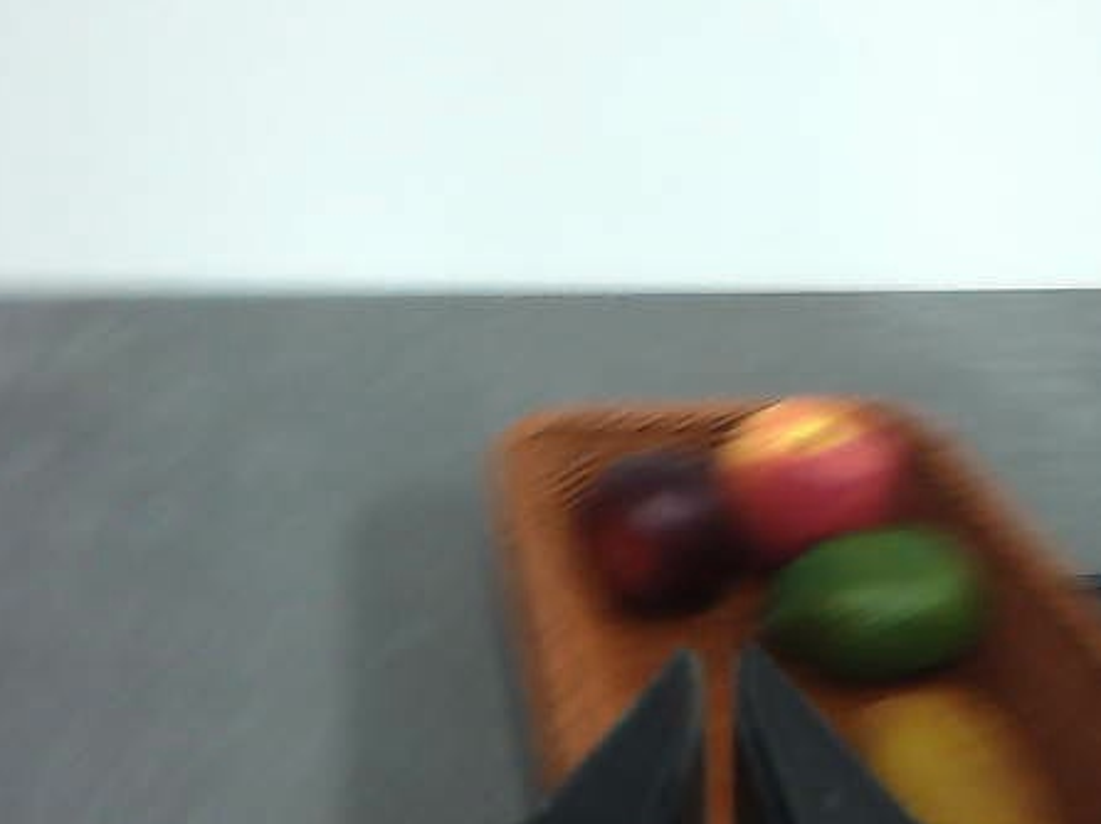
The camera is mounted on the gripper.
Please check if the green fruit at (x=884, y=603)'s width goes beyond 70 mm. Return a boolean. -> False
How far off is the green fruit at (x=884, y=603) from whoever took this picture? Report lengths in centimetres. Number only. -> 39.2
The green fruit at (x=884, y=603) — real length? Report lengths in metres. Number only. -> 0.076
